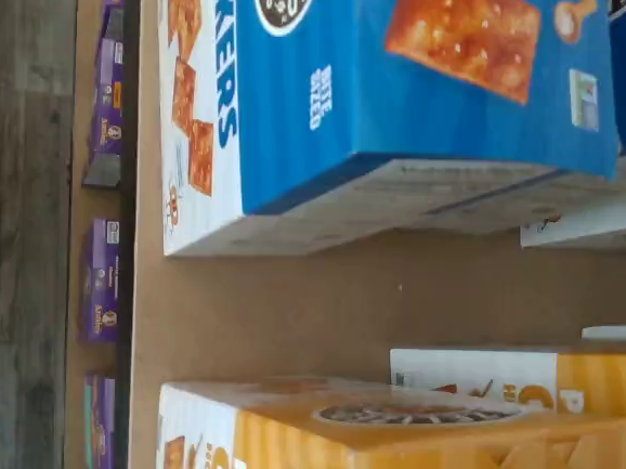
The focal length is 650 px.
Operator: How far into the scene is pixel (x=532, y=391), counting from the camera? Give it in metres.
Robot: 0.250 metres
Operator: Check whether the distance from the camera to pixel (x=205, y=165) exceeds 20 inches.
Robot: no
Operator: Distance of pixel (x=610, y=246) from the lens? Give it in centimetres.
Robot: 41.2 centimetres
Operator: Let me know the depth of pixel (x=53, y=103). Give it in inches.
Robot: 39.9 inches
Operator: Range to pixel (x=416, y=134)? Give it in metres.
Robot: 0.131 metres
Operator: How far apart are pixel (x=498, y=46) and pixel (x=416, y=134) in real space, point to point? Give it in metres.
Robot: 0.029 metres
